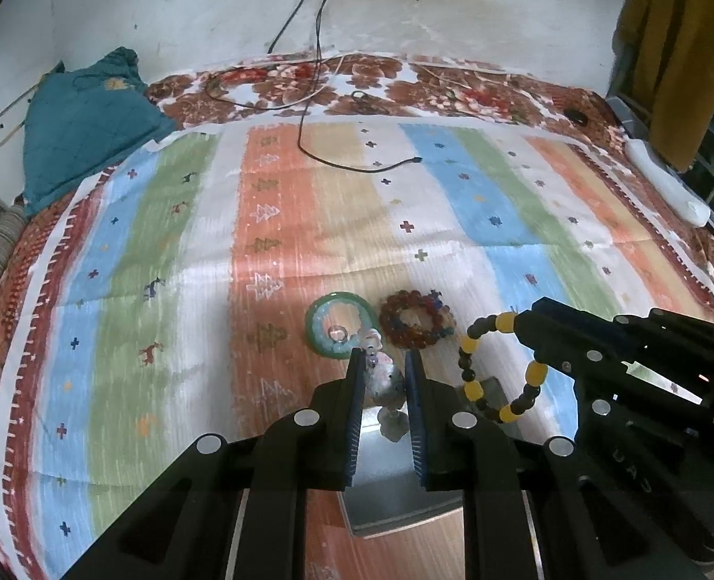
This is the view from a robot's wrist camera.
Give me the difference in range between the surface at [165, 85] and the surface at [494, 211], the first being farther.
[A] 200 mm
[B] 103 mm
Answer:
[A]
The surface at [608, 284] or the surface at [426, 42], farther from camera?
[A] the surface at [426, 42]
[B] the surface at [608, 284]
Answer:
[A]
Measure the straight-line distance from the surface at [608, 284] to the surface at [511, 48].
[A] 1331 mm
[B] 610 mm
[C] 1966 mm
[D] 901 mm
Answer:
[D]
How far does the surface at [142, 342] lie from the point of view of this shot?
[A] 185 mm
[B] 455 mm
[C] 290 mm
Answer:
[C]
